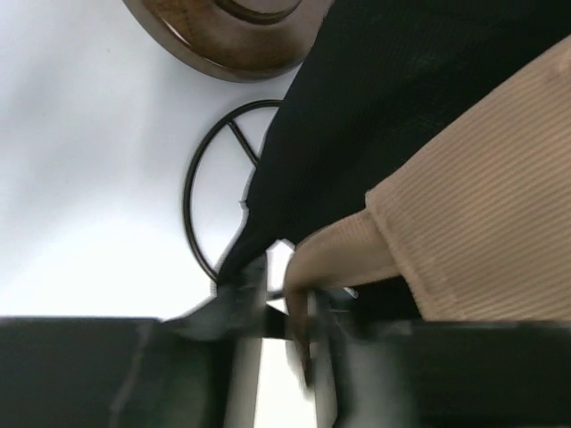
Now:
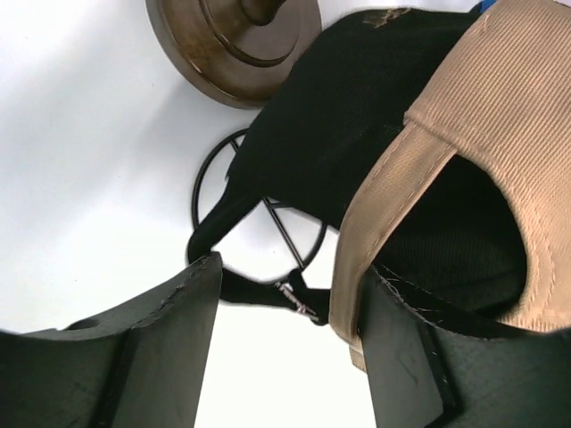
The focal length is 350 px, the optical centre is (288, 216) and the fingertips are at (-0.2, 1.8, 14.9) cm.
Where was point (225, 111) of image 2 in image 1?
[218, 84]
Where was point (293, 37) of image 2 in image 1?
out of view
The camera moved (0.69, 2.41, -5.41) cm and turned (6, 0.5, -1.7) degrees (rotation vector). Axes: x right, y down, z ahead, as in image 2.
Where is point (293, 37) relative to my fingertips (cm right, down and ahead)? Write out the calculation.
Match in image 1: out of view, so can't triangulate
Depth ≈ 29.7 cm
Right of the camera ≈ 0.4 cm
Down from the camera ≈ -15.4 cm
Offset = (right, down, depth) - fingertips = (0.4, -15.4, 29.7) - (-0.2, 1.8, 14.9) = (0.6, -17.2, 14.8) cm
If I closed now, would that point be between the fingertips? no
